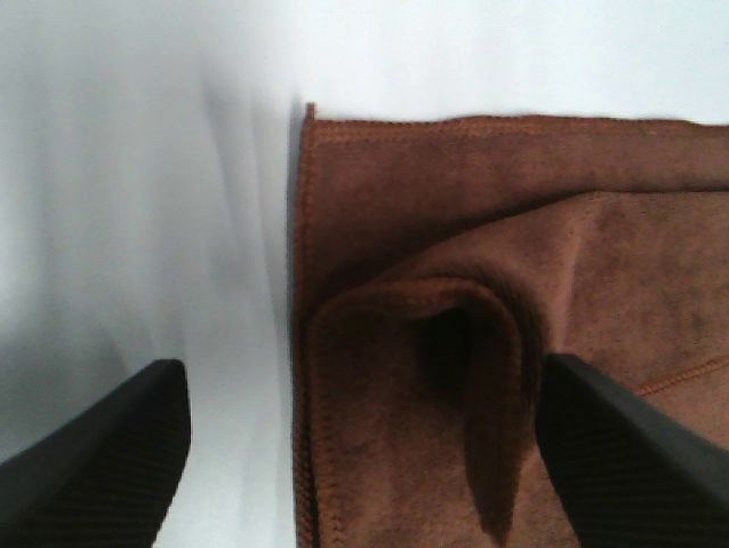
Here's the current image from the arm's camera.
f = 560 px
Which has the lower depth value, point column 294, row 128 or point column 641, row 18? point column 294, row 128
which is deeper point column 375, row 338 or point column 130, row 196 point column 375, row 338
Estimate depth: point column 37, row 171. I need it in metres. 0.113 m
Is point column 243, row 47 nearer than 0.2 m to the camera or not? True or false? true
Estimate the true distance between point column 375, row 338 and point column 657, row 460. I need it in metres. 0.076 m
